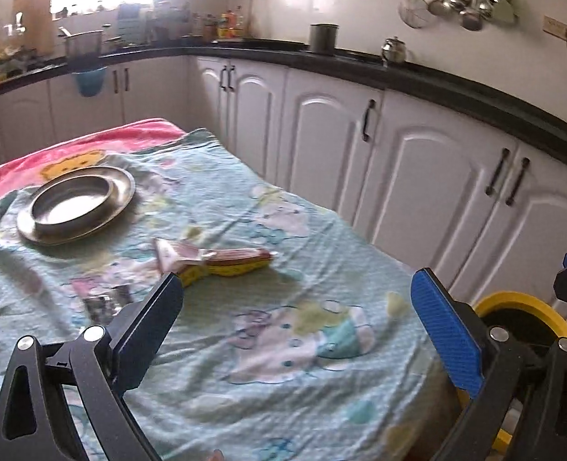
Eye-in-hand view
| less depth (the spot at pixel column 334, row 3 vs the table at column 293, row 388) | table at column 293, row 388 |
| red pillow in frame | false |
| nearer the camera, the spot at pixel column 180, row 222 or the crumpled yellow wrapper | crumpled yellow wrapper |
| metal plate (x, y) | column 75, row 205 |
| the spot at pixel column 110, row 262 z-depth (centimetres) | 26.8 |
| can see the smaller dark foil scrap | true |
